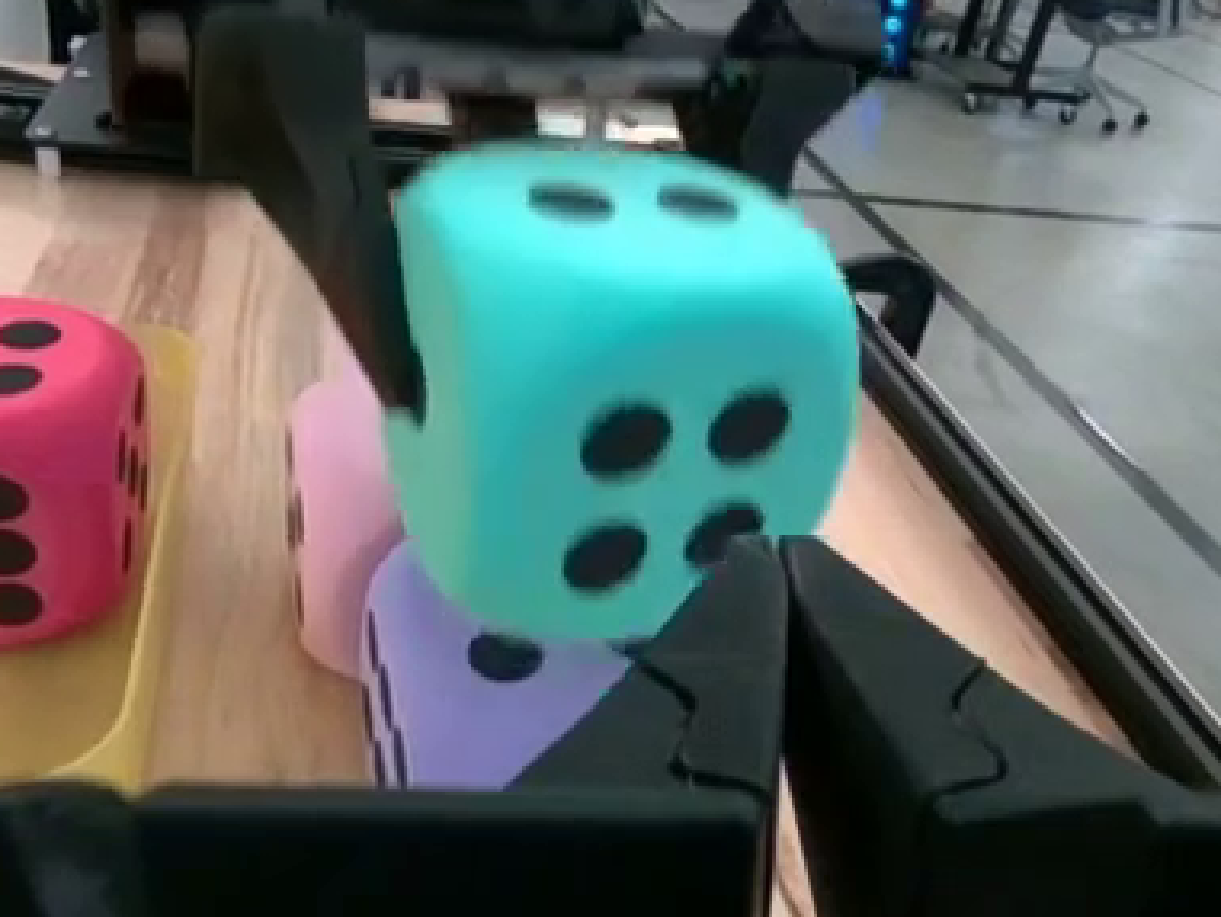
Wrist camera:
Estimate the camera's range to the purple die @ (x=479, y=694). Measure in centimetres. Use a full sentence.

The camera sees the purple die @ (x=479, y=694) at a depth of 22.7 centimetres.

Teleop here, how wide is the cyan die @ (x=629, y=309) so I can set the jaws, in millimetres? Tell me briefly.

Width-wise, the cyan die @ (x=629, y=309) comes in at 80 millimetres.

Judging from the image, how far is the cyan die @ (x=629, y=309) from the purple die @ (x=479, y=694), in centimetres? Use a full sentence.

A straight line from the cyan die @ (x=629, y=309) to the purple die @ (x=479, y=694) would be 10.4 centimetres long.

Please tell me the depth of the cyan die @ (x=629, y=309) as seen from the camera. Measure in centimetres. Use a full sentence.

The cyan die @ (x=629, y=309) appears at a camera distance of 17.1 centimetres.

